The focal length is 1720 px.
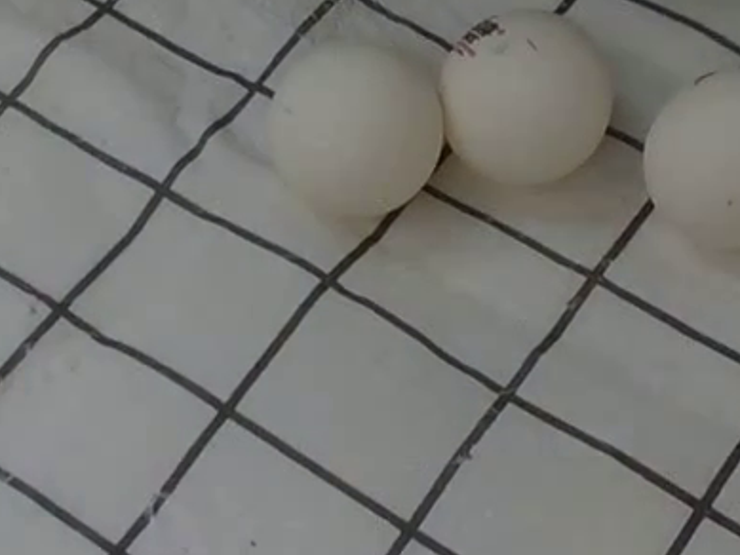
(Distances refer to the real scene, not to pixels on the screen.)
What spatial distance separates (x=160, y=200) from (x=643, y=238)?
113mm

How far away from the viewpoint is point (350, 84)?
385 millimetres

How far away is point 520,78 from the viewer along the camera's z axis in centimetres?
38.5

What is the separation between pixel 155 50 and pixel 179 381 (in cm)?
9.6

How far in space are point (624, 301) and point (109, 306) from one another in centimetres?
11.7

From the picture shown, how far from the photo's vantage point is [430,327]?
389 mm

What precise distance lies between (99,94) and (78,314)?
6.4 cm

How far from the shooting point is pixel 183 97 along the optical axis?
16.66 inches

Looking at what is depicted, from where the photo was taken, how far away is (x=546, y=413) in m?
0.379

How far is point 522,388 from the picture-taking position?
1.254ft

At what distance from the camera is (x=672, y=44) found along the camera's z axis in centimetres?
43.8

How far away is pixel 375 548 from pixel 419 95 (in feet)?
0.337

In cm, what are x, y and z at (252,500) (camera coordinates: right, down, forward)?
(-2.5, 4.8, 36.5)

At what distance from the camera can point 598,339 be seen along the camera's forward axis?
15.37 inches

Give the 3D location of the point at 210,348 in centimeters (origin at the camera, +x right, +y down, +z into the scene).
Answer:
(-3.6, 1.6, 38.5)

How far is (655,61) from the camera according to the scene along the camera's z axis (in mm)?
435

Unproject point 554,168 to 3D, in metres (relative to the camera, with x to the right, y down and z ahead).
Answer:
(0.042, -0.025, 0.397)
